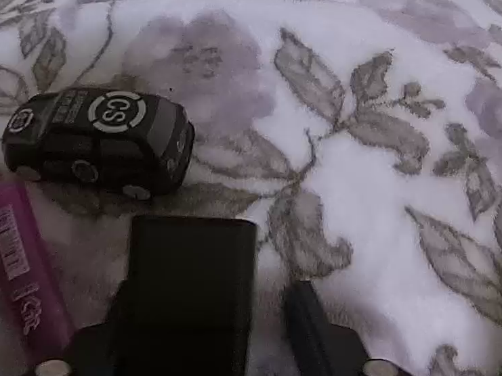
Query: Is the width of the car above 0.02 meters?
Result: yes
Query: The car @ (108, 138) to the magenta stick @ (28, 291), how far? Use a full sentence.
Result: The 3D distance between the car @ (108, 138) and the magenta stick @ (28, 291) comes to 0.05 meters.
